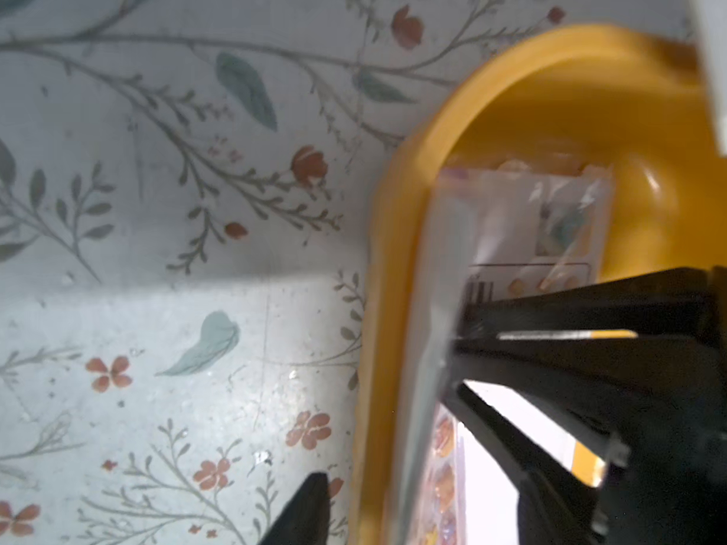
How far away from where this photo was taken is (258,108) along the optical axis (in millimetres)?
127

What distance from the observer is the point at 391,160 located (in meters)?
0.139

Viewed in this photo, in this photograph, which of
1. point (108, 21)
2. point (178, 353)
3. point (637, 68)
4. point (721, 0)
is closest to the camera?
point (721, 0)

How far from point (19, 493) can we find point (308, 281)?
0.358ft

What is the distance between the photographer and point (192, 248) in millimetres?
134

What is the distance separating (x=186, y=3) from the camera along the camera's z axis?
4.62 inches

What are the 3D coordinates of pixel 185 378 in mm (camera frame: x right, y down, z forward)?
(-58, 33, 144)

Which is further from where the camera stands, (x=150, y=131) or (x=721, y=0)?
(x=150, y=131)

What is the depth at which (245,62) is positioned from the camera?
12.3cm

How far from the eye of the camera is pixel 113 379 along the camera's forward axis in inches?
5.52

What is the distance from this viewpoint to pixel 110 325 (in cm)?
13.6

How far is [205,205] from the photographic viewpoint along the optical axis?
0.432 feet

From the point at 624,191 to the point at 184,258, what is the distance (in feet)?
0.538

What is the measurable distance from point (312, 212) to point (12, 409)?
0.345 feet

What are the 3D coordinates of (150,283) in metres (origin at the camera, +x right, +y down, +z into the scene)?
(-0.065, 0.003, 0.135)

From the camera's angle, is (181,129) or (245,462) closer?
(181,129)

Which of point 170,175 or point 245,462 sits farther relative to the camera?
point 245,462

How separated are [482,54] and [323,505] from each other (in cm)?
13.9

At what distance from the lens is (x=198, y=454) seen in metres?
0.153

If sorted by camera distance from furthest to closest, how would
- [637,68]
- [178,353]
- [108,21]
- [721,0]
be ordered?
1. [178,353]
2. [108,21]
3. [637,68]
4. [721,0]

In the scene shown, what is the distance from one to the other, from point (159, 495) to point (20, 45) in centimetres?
13.5

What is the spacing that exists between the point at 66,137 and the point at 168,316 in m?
0.054

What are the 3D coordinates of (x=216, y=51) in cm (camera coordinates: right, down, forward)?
(-4.1, -6.0, 12.1)
